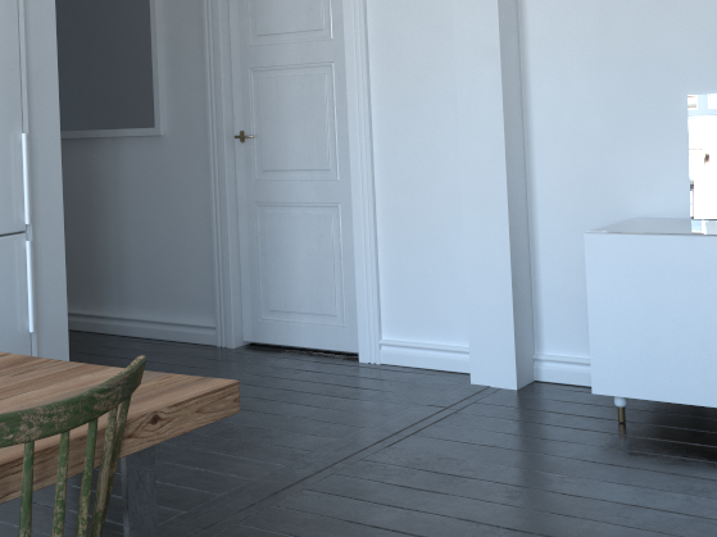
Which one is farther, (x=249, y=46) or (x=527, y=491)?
(x=249, y=46)

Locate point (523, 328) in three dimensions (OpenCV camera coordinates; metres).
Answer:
(0.72, 0.25, 5.10)

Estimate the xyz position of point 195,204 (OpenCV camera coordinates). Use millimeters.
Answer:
(-894, -351, 6199)

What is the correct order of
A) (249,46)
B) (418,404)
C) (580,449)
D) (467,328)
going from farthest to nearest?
(249,46) → (467,328) → (418,404) → (580,449)

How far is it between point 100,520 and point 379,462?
224 centimetres

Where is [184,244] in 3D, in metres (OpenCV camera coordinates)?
(-0.97, -0.14, 6.28)

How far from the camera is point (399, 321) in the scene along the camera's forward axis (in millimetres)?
5577

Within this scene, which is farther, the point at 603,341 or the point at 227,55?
the point at 227,55

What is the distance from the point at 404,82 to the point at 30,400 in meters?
3.45

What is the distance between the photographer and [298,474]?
158 inches

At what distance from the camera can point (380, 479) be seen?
3955 millimetres

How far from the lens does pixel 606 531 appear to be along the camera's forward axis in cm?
344

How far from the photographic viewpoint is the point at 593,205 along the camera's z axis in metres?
4.94

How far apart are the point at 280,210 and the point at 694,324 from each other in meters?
2.44

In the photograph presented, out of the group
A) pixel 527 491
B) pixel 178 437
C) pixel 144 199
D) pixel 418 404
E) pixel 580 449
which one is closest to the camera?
pixel 527 491

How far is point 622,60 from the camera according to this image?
4768 mm

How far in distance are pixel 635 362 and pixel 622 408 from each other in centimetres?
23

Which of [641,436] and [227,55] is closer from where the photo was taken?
[641,436]

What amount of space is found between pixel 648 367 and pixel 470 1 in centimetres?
172

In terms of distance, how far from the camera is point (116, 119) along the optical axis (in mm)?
6424

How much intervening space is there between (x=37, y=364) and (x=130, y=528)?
47cm

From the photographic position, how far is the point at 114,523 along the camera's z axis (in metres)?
3.64

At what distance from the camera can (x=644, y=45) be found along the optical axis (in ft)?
15.4
